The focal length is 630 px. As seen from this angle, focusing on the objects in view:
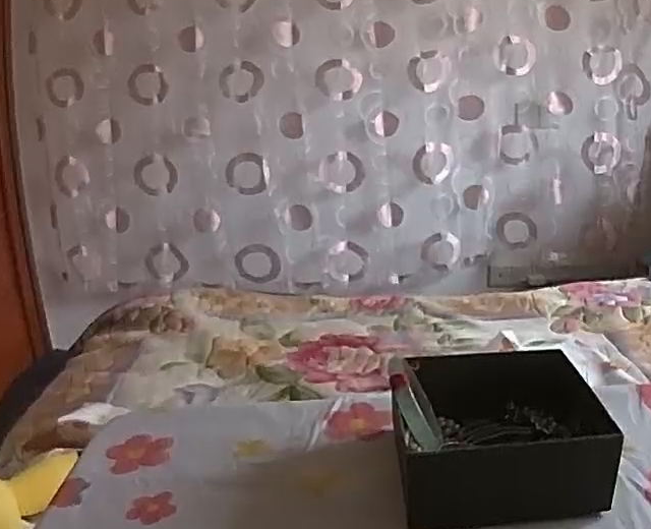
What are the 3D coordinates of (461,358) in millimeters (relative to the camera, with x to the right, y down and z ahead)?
(97, 66, 436)

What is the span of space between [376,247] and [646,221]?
1041 mm

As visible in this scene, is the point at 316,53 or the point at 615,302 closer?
the point at 615,302

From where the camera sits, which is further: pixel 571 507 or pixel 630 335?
pixel 630 335

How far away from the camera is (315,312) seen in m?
1.465

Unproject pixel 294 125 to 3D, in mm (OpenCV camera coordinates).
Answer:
(-113, -478, 2121)

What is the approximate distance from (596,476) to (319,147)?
1.902 m

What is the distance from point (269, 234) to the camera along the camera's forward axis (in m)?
2.220

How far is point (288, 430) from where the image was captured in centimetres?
46.4

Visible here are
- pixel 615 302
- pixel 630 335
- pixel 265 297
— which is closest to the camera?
pixel 630 335

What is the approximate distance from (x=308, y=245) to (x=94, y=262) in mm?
803

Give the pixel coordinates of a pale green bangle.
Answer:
(418, 418)

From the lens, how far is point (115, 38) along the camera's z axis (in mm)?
2026

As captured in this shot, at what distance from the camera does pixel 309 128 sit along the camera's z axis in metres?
2.125

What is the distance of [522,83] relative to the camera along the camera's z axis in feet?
6.791

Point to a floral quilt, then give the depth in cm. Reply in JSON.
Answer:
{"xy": [375, 334], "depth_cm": 133.9}

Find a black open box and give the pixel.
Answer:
(508,442)

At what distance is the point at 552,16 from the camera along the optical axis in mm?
1999

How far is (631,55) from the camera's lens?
2.019m

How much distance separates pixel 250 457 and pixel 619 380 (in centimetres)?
83.5
